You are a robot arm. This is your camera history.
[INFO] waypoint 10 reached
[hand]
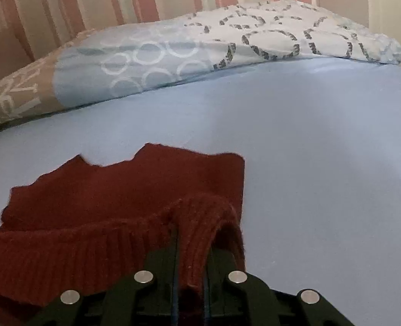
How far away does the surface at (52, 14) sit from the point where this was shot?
Around 1.196 m
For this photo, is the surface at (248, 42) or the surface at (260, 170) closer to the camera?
The surface at (260, 170)
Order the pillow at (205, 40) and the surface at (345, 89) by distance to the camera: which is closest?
The surface at (345, 89)
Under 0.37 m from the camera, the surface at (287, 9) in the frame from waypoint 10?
No
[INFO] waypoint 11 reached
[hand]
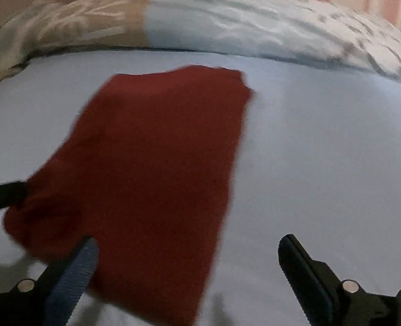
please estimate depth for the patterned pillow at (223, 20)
Around 0.529 m
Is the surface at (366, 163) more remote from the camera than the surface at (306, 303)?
Yes
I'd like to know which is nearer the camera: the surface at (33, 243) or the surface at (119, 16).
The surface at (33, 243)
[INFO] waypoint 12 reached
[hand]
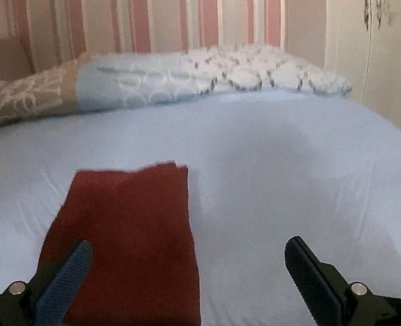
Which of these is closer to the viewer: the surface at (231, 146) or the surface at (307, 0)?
The surface at (231, 146)
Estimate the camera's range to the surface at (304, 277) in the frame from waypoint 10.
Around 0.203 m
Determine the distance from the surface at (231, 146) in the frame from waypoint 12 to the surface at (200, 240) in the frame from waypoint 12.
Around 0.301 m
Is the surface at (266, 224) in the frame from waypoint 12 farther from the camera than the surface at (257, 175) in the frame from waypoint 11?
Yes
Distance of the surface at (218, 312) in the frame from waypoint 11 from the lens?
Around 0.161 m
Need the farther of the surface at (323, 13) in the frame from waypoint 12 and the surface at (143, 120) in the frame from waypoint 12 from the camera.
The surface at (323, 13) in the frame from waypoint 12
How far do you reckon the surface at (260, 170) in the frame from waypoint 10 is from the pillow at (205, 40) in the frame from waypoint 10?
Around 0.450 m
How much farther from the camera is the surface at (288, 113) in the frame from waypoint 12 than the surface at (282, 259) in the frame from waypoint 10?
0.551 m
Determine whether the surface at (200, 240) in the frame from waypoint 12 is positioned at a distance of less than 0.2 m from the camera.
No
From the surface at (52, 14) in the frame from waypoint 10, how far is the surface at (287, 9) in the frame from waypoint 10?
Around 1.546 m
